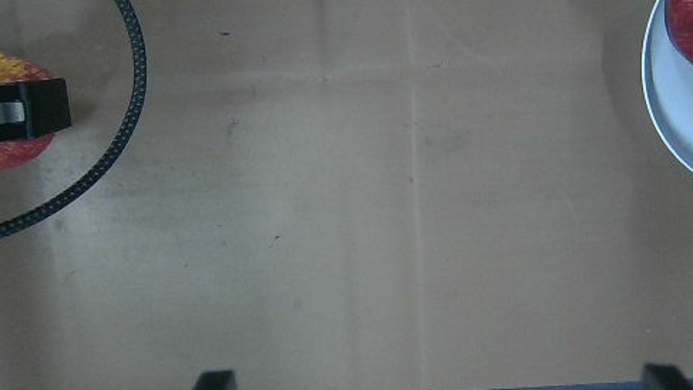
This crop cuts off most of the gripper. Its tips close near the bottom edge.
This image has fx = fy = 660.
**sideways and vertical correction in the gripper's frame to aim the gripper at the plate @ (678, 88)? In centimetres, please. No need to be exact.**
right: 18, up: 7

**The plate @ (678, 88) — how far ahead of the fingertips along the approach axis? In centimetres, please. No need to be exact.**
28

